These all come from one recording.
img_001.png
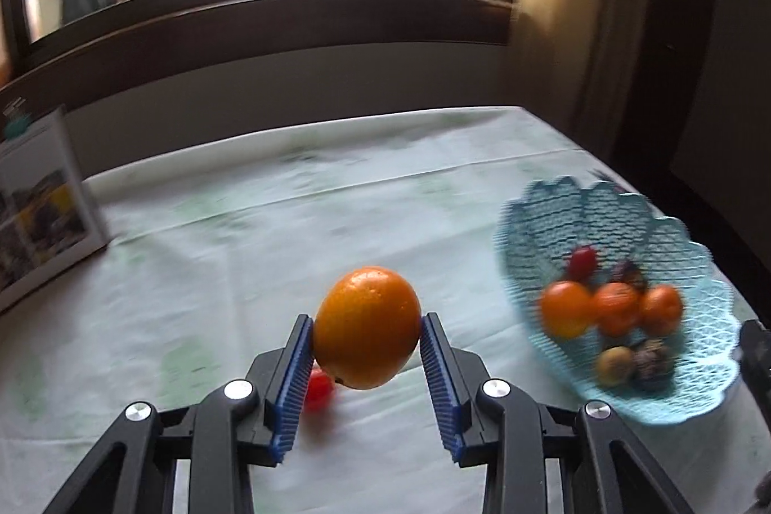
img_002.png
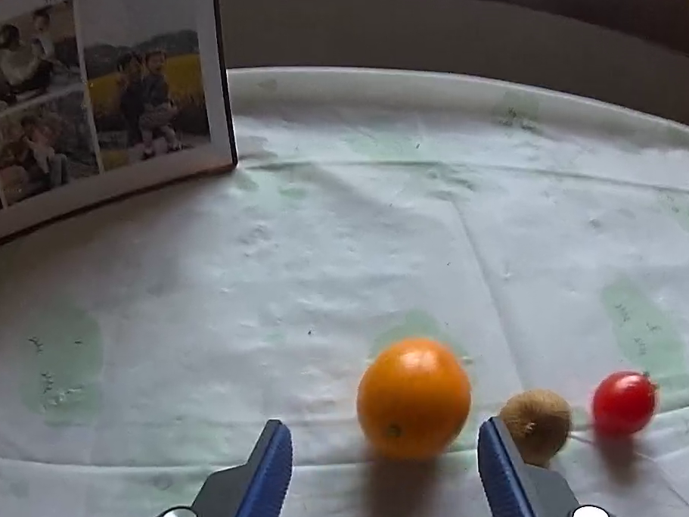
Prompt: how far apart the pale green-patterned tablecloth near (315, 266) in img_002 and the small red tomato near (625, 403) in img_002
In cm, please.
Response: About 14.6 cm

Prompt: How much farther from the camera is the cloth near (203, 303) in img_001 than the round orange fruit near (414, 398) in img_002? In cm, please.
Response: 9.0 cm

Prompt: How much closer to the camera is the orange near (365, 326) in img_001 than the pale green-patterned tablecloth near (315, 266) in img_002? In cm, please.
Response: 10.7 cm

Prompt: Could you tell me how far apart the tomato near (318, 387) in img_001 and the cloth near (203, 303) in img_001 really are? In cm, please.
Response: About 11.3 cm

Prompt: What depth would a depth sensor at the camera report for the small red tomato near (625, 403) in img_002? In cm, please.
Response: About 15.7 cm

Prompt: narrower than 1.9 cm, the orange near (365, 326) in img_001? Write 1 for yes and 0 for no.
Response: 0

